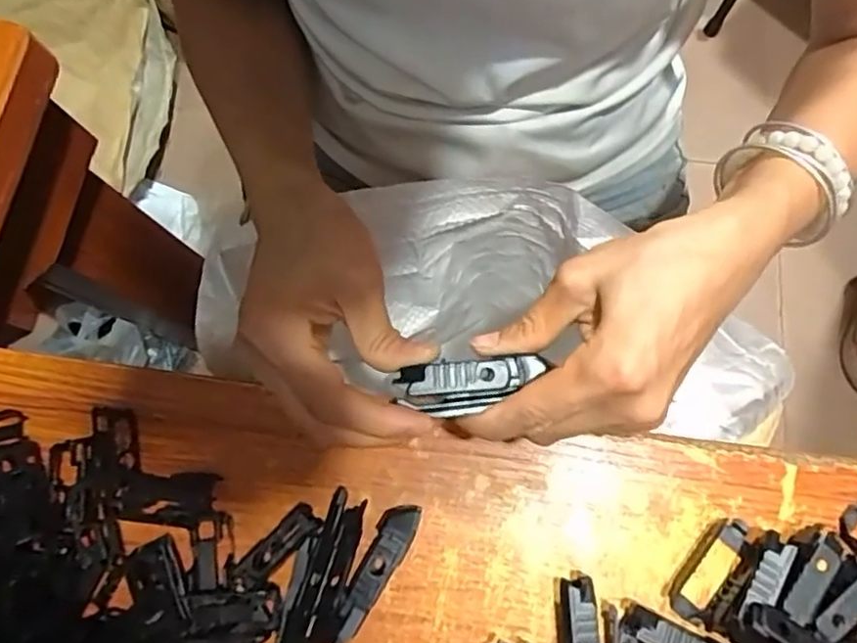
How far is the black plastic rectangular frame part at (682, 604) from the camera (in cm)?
29.6
